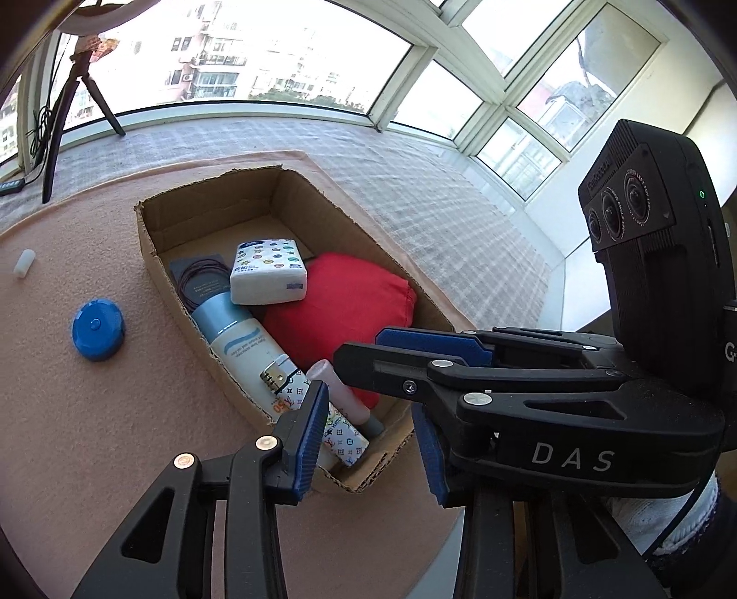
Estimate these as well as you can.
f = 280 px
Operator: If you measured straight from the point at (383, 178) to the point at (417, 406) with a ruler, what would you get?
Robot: ~531 mm
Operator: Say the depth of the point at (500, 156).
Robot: ~1206 mm
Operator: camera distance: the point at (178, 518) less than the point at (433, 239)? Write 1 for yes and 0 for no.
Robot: 1
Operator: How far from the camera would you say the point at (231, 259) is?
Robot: ~242 mm
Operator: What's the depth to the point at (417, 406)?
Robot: ~91 mm
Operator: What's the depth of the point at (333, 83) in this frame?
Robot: ~545 mm
